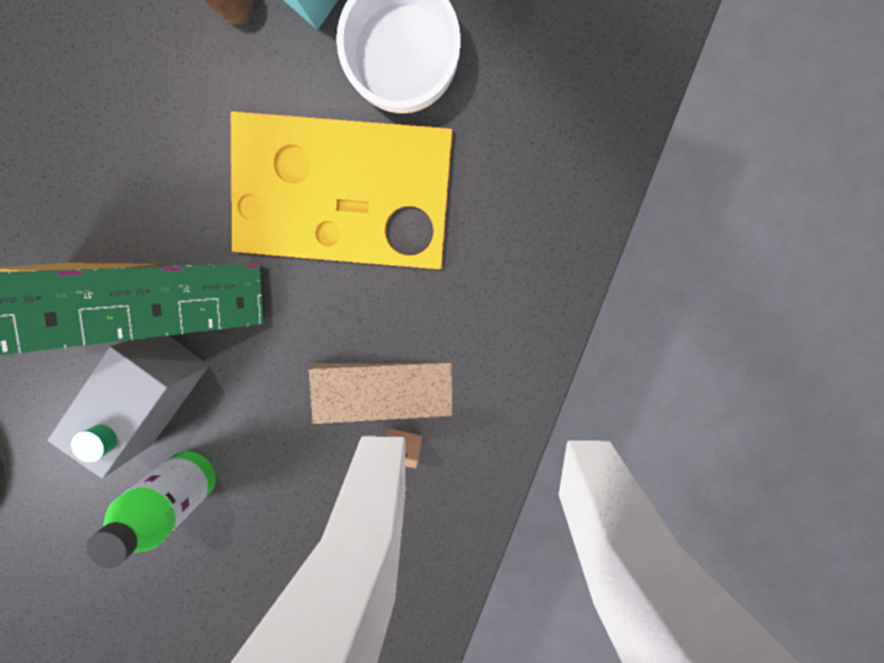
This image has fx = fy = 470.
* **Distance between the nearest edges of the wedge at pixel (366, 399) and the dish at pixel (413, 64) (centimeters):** 21
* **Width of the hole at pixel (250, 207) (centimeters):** 2
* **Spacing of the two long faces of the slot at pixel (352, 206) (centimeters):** 1
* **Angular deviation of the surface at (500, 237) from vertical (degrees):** 90
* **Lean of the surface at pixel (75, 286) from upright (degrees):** 45
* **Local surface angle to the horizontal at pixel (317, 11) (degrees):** 90
